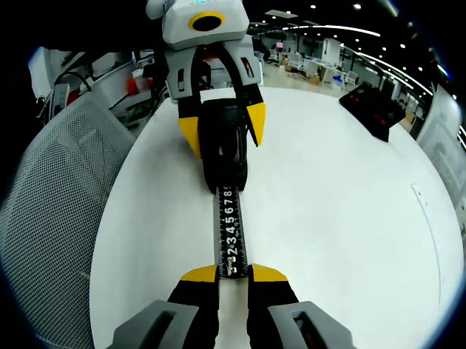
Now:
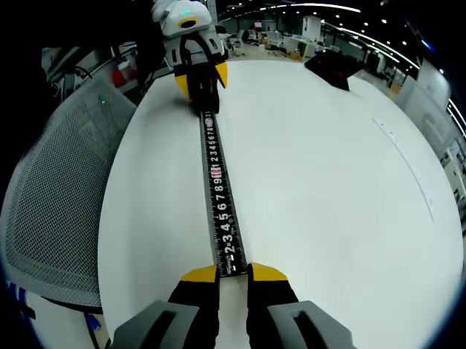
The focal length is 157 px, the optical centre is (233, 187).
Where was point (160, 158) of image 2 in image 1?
[153, 268]
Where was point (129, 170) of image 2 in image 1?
[115, 267]
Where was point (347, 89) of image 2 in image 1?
[386, 141]
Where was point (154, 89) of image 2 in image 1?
[161, 116]
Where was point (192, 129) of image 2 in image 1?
[201, 222]
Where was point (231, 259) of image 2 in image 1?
moved
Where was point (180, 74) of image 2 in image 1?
[186, 115]
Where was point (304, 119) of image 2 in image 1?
[355, 212]
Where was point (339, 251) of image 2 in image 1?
out of view
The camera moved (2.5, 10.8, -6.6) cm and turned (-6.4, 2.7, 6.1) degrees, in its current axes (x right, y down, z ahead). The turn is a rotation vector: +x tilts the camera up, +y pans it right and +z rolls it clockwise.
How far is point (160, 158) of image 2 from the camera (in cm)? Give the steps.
Match in image 1: (153, 268)
Lens distortion: too large to triangulate
Depth by eye: about 19.0 cm
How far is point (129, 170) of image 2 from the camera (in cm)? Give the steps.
Match in image 1: (115, 267)
Lens distortion: too large to triangulate
Depth by eye: about 18.5 cm
